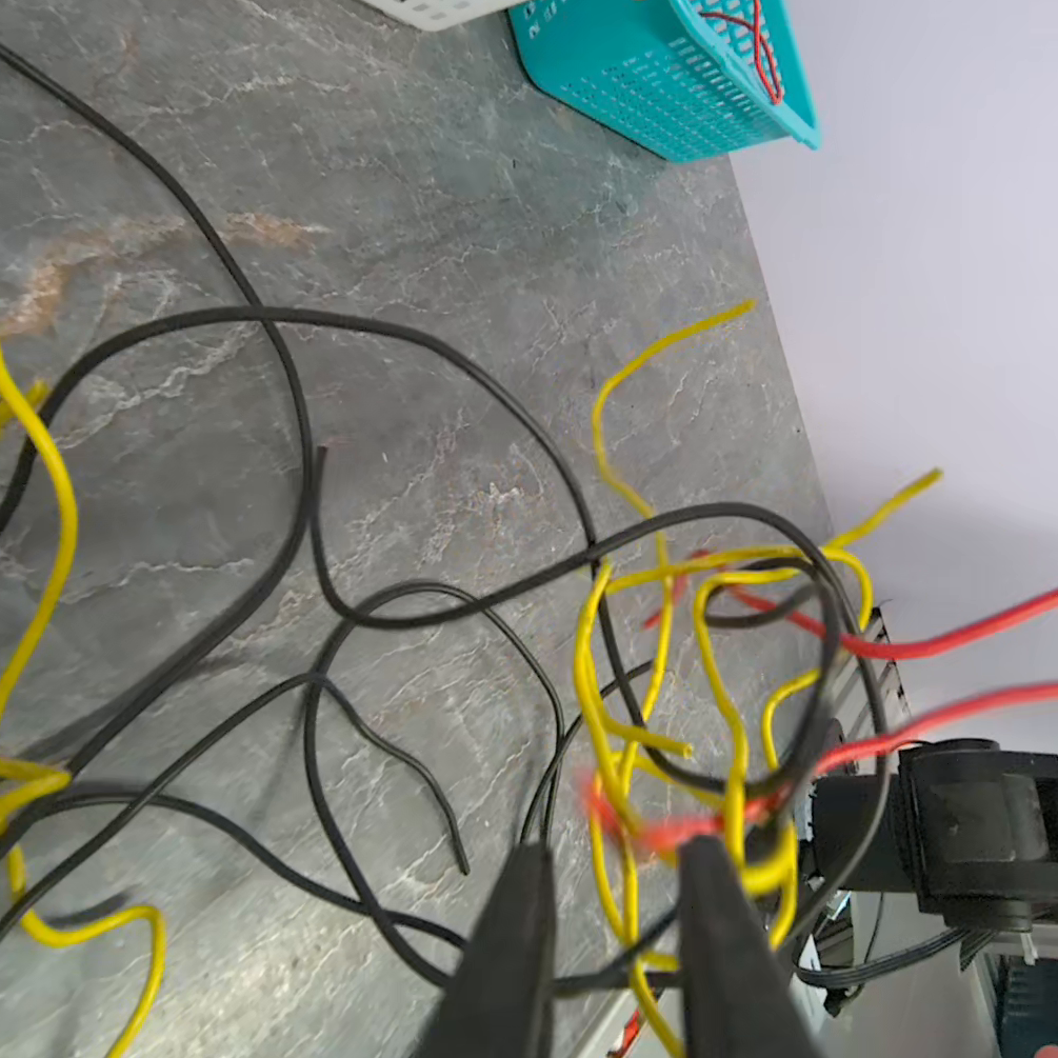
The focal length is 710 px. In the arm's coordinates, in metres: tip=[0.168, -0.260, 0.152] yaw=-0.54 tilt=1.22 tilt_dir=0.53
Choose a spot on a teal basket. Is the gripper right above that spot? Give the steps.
Teal basket: pixel (650, 65)
Where the gripper would land: (122, 898)
Offset right in the image ≈ 0.120 m
Offset up in the image ≈ 0.367 m
Image right, in the arm's axes = (cos(yaw), sin(yaw)) = (cos(-0.54), sin(-0.54)) = (0.858, -0.514)
Image up, in the arm's axes = (-sin(yaw), cos(yaw)) = (0.514, 0.858)
Move = offset right × image right + offset up × image up = 0.120 × (0.858, -0.514) + 0.367 × (0.514, 0.858) = (0.292, 0.253) m
New position = tip + move = (0.168, -0.260) + (0.292, 0.253) = (0.460, -0.007) m
Length of the move = √(0.292² + 0.253²) = 0.386 m
Lined up (within 0.02 m)? 0.386 ≥ 0.02, so no
